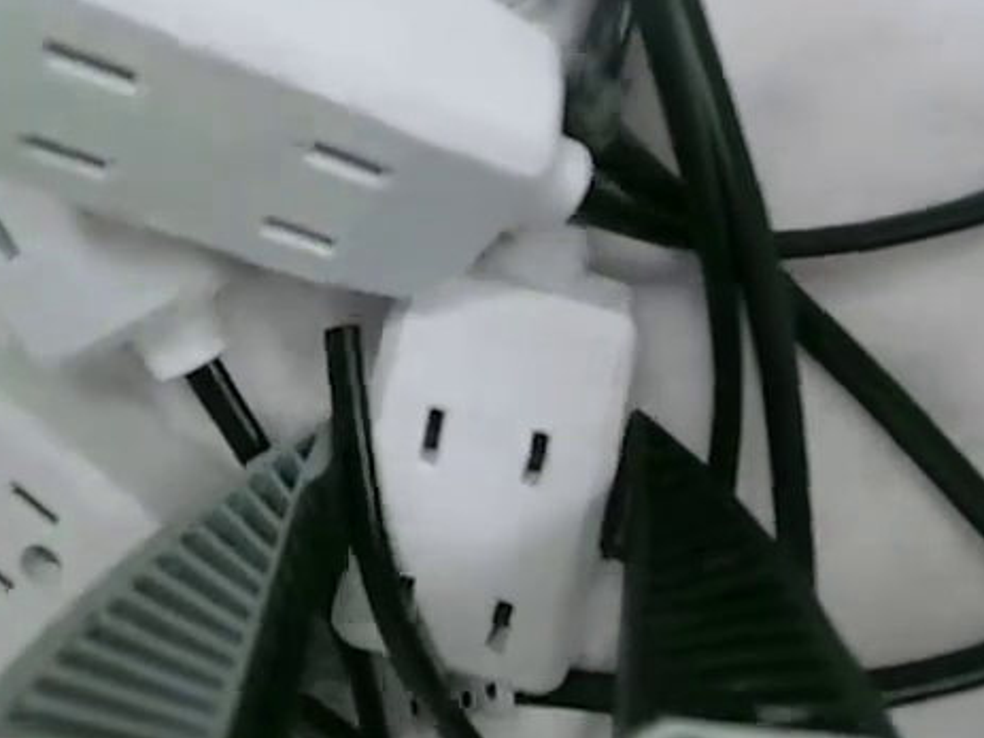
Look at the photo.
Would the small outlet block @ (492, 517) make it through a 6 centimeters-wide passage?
Yes.
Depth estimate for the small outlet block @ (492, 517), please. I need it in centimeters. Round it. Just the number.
11
